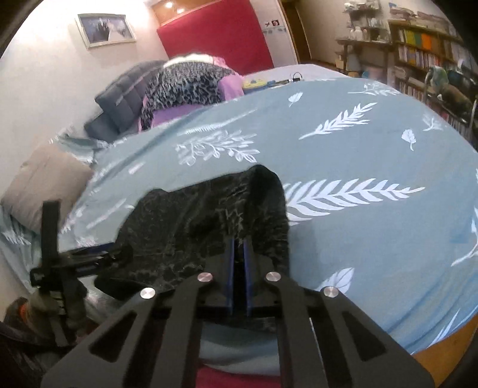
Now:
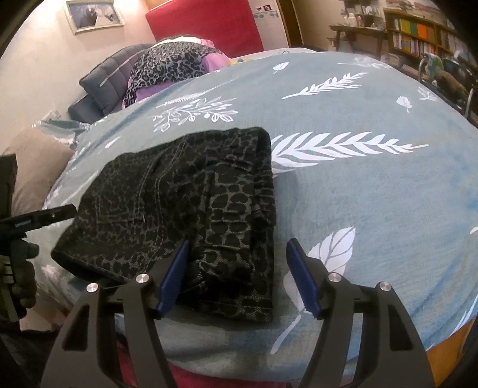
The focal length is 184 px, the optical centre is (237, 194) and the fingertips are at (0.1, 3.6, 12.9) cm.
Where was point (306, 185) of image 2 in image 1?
[320, 233]
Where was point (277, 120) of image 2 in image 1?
[295, 164]
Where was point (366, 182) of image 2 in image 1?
[367, 229]
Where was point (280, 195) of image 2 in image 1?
[301, 241]
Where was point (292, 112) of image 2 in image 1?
[308, 155]
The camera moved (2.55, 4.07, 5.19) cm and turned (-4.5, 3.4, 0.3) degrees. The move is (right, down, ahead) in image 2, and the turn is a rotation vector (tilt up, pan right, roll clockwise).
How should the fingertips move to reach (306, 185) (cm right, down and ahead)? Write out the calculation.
Same point in image 1: (320, 233)
Lens distortion: too large to triangulate
Estimated depth ~ 17.1 cm
Right of the camera ~ 6.8 cm
Down from the camera ~ -0.9 cm
Offset = (right, down, depth) - fingertips = (6.8, -0.9, 17.1) - (0.1, 3.6, 12.9) = (6.7, -4.5, 4.2) cm
Between the fingers? no
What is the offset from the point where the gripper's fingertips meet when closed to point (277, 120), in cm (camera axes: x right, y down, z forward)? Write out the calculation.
Same point in image 1: (295, 164)
Lens distortion: too large to triangulate
Estimated depth ~ 29.0 cm
Right of the camera ~ 6.8 cm
Down from the camera ~ -12.8 cm
Offset = (right, down, depth) - fingertips = (6.8, -12.8, 29.0) - (0.1, 3.6, 12.9) = (6.7, -16.4, 16.1) cm
Between the fingers? no
